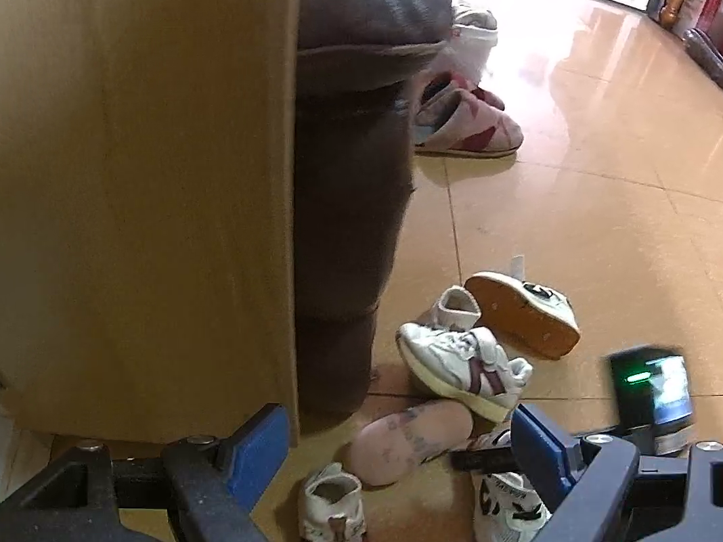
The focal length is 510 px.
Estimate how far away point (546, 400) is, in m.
0.604
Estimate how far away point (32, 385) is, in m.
0.329
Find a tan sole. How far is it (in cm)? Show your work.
Position in the image: (524, 314)
Edge pixels: (465, 282), (565, 354)
Size in pixels = sqrt((565 - 465)^2 + (354 - 282)^2) = 123 px
True size: about 16.1 cm
Depth = focal length * true size / size in pixels = 510 * 16.1 / 123 = 66.8 cm
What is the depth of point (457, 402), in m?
0.526
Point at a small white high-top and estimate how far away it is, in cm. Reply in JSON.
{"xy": [335, 507], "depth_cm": 44.7}
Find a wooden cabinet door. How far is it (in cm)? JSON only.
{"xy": [88, 132], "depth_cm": 17.4}
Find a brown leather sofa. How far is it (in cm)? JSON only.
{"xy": [359, 125], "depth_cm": 24.7}
